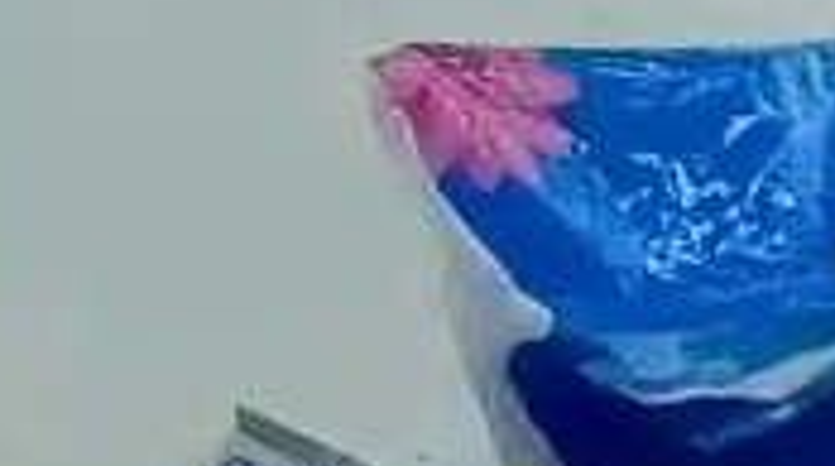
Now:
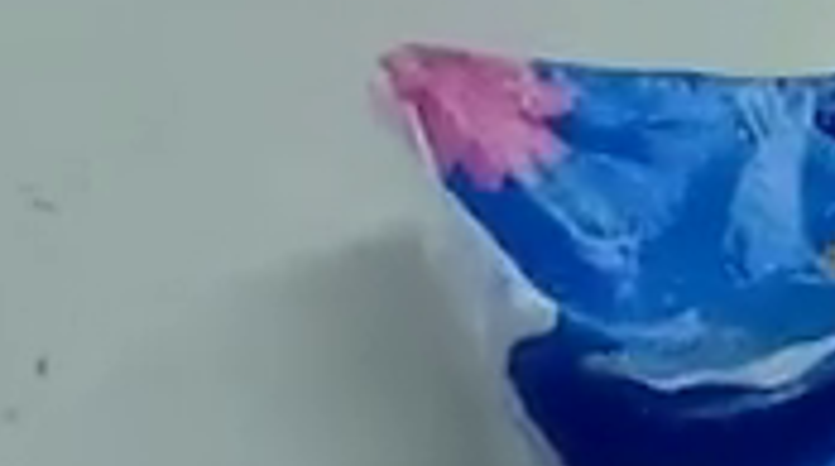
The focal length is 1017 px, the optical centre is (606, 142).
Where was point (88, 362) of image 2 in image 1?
hidden
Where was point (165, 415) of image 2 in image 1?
hidden
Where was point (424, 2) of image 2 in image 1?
out of view
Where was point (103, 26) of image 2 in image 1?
out of view
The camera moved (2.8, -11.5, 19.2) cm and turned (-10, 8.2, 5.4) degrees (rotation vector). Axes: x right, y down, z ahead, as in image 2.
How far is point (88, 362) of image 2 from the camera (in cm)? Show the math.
In image 1: hidden, so can't triangulate
Depth by eye ≈ 14.1 cm
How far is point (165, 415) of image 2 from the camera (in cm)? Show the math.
In image 1: hidden, so can't triangulate
Depth by eye ≈ 14.0 cm
